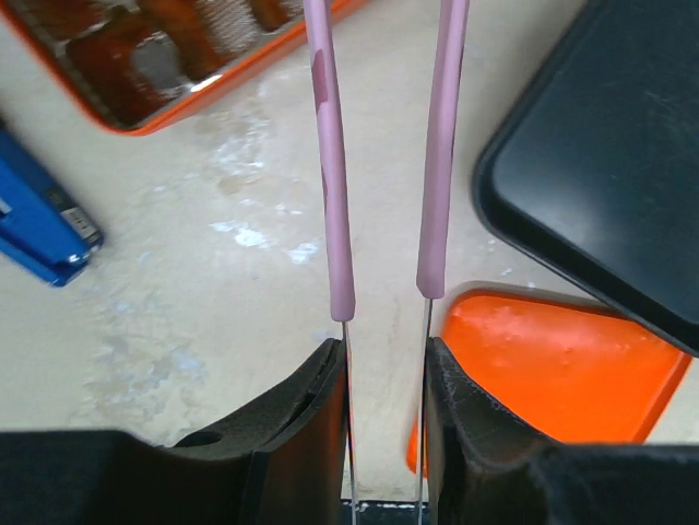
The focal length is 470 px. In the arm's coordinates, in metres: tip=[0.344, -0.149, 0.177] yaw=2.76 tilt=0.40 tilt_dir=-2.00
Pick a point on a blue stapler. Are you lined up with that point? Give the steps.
Blue stapler: at (4, 199)
Going straight down, the gripper lands at: (393, 197)
Gap right in the picture ≈ -0.222 m
Gap up in the picture ≈ 0.007 m
Picture right, in the arm's axes = (cos(yaw), sin(yaw)) = (cos(2.76), sin(2.76)) = (-0.928, 0.372)
Picture up, in the arm's axes = (-sin(yaw), cos(yaw)) = (-0.372, -0.928)
Move = gap right * picture right + gap up * picture up = -0.222 * (-0.928, 0.372) + 0.007 * (-0.372, -0.928) = (0.203, -0.089) m
Goal = tip + move = (0.344, -0.149) + (0.203, -0.089) = (0.547, -0.238) m
Distance to move = sqrt(0.203^2 + (-0.089)^2) = 0.222 m
Lined up (within 0.02 m)? 0.222 >= 0.02, so no
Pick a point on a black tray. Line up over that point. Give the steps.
Black tray: at (670, 181)
Going straight down, the gripper lands at: (393, 197)
Gap right in the picture ≈ 0.173 m
Gap up in the picture ≈ 0.012 m
Picture right, in the arm's axes = (cos(yaw), sin(yaw)) = (cos(2.76), sin(2.76)) = (-0.928, 0.372)
Picture up, in the arm's axes = (-sin(yaw), cos(yaw)) = (-0.372, -0.928)
Move = gap right * picture right + gap up * picture up = 0.173 * (-0.928, 0.372) + 0.012 * (-0.372, -0.928) = (-0.165, 0.053) m
Goal = tip + move = (0.344, -0.149) + (-0.165, 0.053) = (0.179, -0.096) m
Distance to move = sqrt((-0.165)^2 + 0.053^2) = 0.173 m
Lined up to begin with (within 0.02 m)? 0.173 >= 0.02, so no
